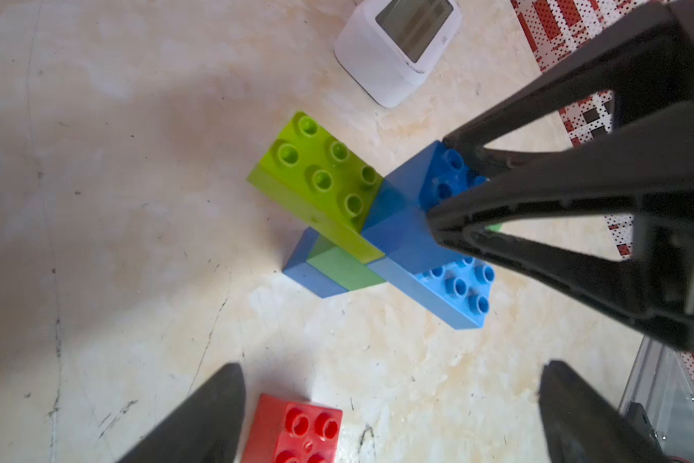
Operator: Is the green brick at <309, 173> on the right-hand or left-hand side of the blue brick at <450, 289> in this picture?
A. left
B. right
Robot: A. left
Operator: moving the gripper 10 cm forward: do the fingertips end up short of the green brick at <309, 173>?
A. Yes
B. No
Robot: B. No
Operator: Judging by the image, which way, down or up, should the blue brick at <450, 289> go to reach the white clock?
A. up
B. down
Robot: A. up
